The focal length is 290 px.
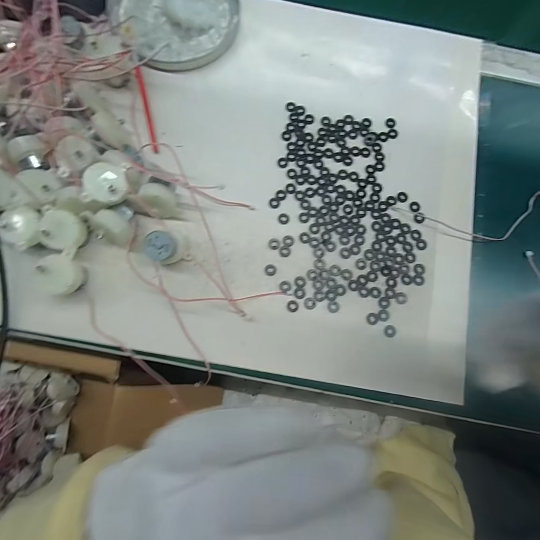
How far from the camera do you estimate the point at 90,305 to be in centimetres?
25.3

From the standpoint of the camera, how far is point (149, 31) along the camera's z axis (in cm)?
29.8

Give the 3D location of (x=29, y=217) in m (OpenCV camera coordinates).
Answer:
(-0.195, -0.043, 0.237)

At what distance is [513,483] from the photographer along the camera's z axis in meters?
0.972

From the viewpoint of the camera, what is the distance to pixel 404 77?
308mm

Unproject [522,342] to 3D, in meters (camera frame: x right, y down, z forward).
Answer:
(0.111, 0.032, 0.128)

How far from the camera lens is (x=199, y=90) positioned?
0.296 m

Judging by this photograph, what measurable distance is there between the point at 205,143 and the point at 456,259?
26.6 cm

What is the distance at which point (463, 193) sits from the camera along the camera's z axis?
0.941 feet

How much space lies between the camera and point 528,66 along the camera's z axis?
0.312 metres

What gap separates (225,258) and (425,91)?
0.891 ft

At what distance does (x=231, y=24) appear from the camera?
30.2cm

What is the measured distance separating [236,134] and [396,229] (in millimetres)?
183

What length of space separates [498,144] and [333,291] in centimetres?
22.9

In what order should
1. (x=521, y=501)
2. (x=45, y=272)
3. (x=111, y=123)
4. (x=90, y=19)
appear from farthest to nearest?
1. (x=521, y=501)
2. (x=90, y=19)
3. (x=111, y=123)
4. (x=45, y=272)

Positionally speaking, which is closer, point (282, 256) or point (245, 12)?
point (282, 256)

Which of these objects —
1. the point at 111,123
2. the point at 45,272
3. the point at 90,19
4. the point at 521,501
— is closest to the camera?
the point at 45,272

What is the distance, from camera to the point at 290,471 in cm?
10.7

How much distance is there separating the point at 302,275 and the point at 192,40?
0.267 metres

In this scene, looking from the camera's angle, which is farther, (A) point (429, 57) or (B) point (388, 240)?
(A) point (429, 57)

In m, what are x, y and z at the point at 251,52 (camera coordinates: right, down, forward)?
(-0.020, -0.225, 0.301)

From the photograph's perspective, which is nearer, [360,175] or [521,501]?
[360,175]

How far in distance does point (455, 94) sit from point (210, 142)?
0.847 feet
